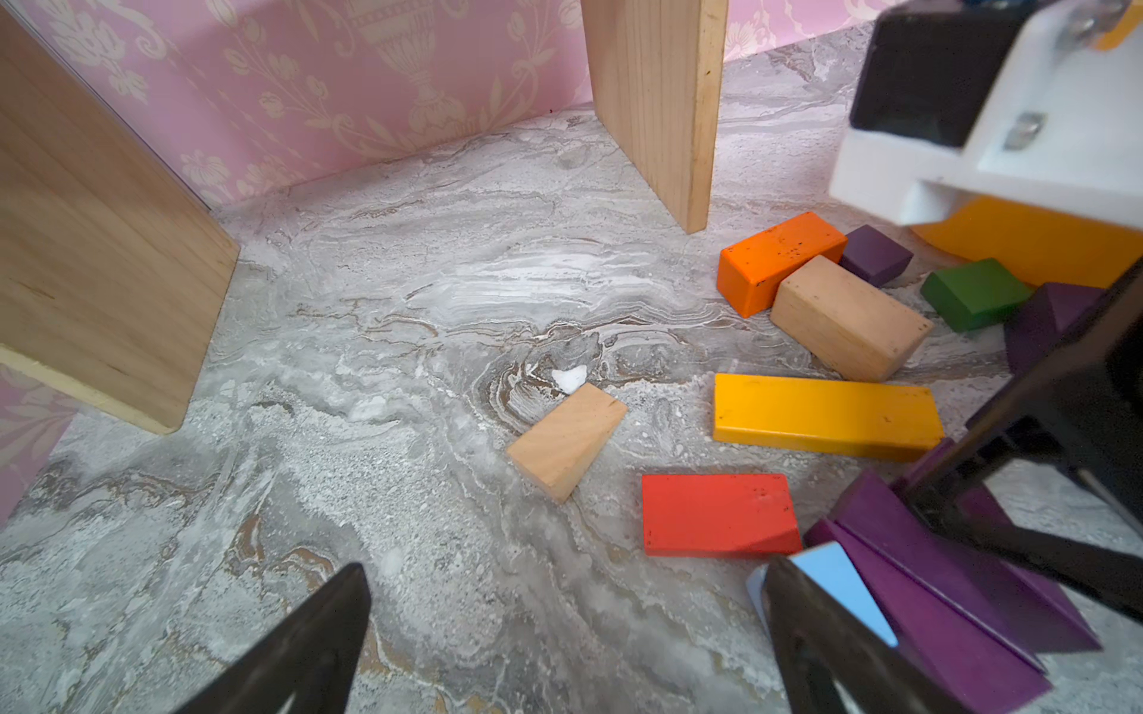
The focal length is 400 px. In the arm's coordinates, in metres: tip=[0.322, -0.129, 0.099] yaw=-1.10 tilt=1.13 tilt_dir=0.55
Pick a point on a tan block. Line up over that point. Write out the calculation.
Tan block: pixel (863, 333)
Spot straight below the gripper: (603, 620)
Offset right in the image: about 0.127 m
Offset up in the image: about 0.098 m
Image right, in the arm's axes = (cos(yaw), sin(yaw)) = (cos(-1.10), sin(-1.10)) = (0.454, -0.891)
Image up, in the arm's axes = (-sin(yaw), cos(yaw)) = (0.891, 0.454)
Move = offset right * image right + offset up * image up = 0.127 * (0.454, -0.891) + 0.098 * (0.891, 0.454) = (0.145, -0.069) m
New position = tip + move = (0.322, -0.129) + (0.145, -0.069) = (0.467, -0.198) m
Distance to move = sqrt(0.145^2 + (-0.069)^2) = 0.161 m
Lined up already (within 0.02 m)? 0.161 >= 0.02, so no
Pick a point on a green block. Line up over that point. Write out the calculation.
Green block: pixel (974, 293)
Spot straight below the gripper: (603, 620)
Offset right in the image: about 0.193 m
Offset up in the image: about 0.124 m
Image right, in the arm's axes = (cos(yaw), sin(yaw)) = (cos(-1.10), sin(-1.10)) = (0.454, -0.891)
Image up, in the arm's axes = (-sin(yaw), cos(yaw)) = (0.891, 0.454)
Move = offset right * image right + offset up * image up = 0.193 * (0.454, -0.891) + 0.124 * (0.891, 0.454) = (0.198, -0.116) m
New position = tip + move = (0.322, -0.129) + (0.198, -0.116) = (0.520, -0.245) m
Distance to move = sqrt(0.198^2 + (-0.116)^2) = 0.229 m
Lined up already (within 0.02 m)? 0.229 >= 0.02, so no
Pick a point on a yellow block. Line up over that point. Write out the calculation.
Yellow block: pixel (807, 415)
Spot straight below the gripper: (603, 620)
Offset right in the image: about 0.098 m
Offset up in the image: about 0.070 m
Image right, in the arm's axes = (cos(yaw), sin(yaw)) = (cos(-1.10), sin(-1.10)) = (0.454, -0.891)
Image up, in the arm's axes = (-sin(yaw), cos(yaw)) = (0.891, 0.454)
Move = offset right * image right + offset up * image up = 0.098 * (0.454, -0.891) + 0.070 * (0.891, 0.454) = (0.107, -0.056) m
New position = tip + move = (0.322, -0.129) + (0.107, -0.056) = (0.429, -0.185) m
Distance to move = sqrt(0.107^2 + (-0.056)^2) = 0.121 m
Lined up already (within 0.02 m)? 0.121 >= 0.02, so no
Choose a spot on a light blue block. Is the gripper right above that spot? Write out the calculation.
Light blue block: pixel (823, 561)
Spot straight below the gripper: (603, 620)
Offset right in the image: about 0.080 m
Offset up in the image: about 0.011 m
Image right, in the arm's axes = (cos(yaw), sin(yaw)) = (cos(-1.10), sin(-1.10)) = (0.454, -0.891)
Image up, in the arm's axes = (-sin(yaw), cos(yaw)) = (0.891, 0.454)
Move = offset right * image right + offset up * image up = 0.080 * (0.454, -0.891) + 0.011 * (0.891, 0.454) = (0.046, -0.066) m
New position = tip + move = (0.322, -0.129) + (0.046, -0.066) = (0.368, -0.195) m
Distance to move = sqrt(0.046^2 + (-0.066)^2) = 0.080 m
Lined up (within 0.02 m)? 0.080 >= 0.02, so no
